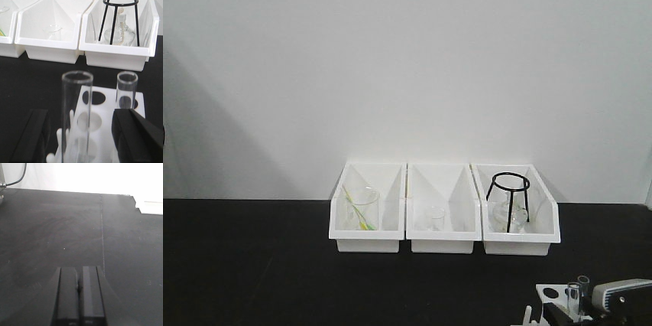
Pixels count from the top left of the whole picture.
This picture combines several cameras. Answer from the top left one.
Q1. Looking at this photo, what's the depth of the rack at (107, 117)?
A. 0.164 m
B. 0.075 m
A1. A.

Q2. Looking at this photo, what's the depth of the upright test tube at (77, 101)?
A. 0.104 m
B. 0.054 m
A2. A.

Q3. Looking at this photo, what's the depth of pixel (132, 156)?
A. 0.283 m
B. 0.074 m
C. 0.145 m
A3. B.

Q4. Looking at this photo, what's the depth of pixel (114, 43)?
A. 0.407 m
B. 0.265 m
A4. A.

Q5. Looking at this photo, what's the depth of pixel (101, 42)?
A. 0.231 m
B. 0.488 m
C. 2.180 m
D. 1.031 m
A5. B.

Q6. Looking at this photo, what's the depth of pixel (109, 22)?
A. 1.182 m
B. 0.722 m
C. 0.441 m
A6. C.

